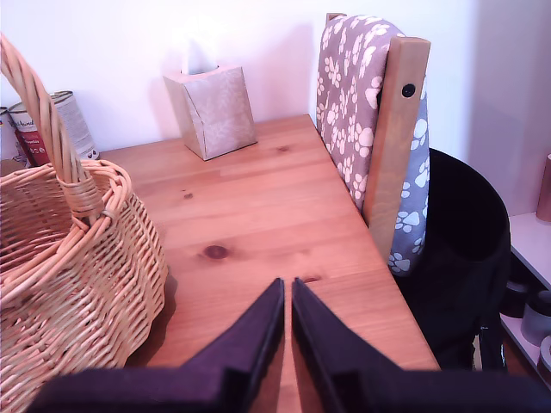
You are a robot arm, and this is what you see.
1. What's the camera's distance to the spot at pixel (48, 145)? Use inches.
8.5
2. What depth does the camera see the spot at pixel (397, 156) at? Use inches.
14.5
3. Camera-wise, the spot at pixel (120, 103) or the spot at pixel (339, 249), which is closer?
spot at pixel (339, 249)
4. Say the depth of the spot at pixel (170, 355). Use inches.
11.5
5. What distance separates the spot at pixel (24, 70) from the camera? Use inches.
8.1
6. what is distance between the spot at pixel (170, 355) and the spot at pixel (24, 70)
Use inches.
8.2
